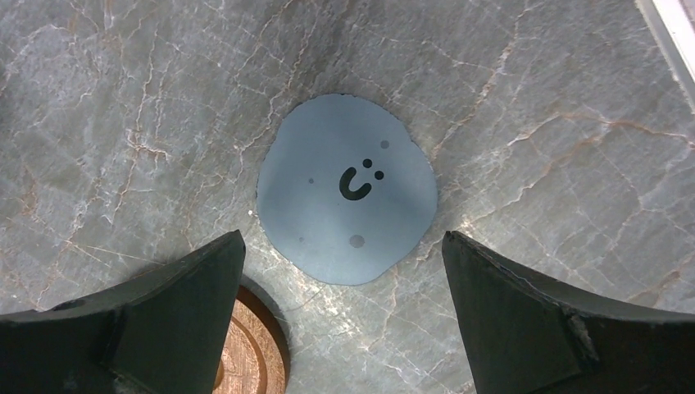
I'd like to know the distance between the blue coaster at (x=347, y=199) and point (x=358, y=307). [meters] 0.057 meters.
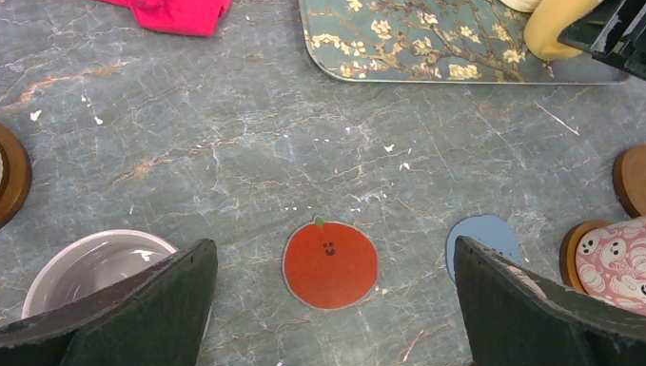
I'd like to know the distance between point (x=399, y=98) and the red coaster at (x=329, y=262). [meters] 0.195 meters.
